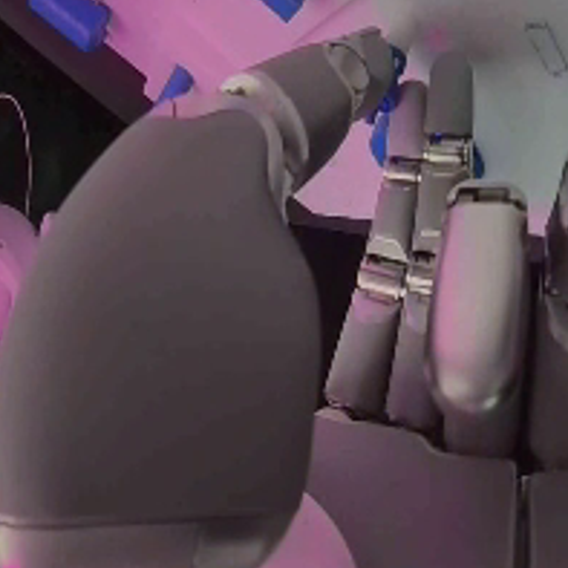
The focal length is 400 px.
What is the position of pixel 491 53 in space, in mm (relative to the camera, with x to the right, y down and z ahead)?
(72, -62, 113)

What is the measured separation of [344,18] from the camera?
0.138 metres

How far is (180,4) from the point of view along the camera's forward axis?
19.4 cm

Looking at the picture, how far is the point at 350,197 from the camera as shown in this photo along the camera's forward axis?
30.0 cm

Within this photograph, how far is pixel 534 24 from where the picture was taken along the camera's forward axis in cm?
9.3

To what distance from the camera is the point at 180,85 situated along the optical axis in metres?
0.238

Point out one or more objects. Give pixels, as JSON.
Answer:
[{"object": "small blue peg", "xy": [387, 102]}]

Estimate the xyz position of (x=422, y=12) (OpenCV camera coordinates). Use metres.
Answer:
(0.048, -0.074, 0.115)

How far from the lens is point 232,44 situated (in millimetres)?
201

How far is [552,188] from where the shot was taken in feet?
0.500

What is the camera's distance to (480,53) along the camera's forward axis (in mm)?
116

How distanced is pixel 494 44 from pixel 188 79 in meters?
0.194
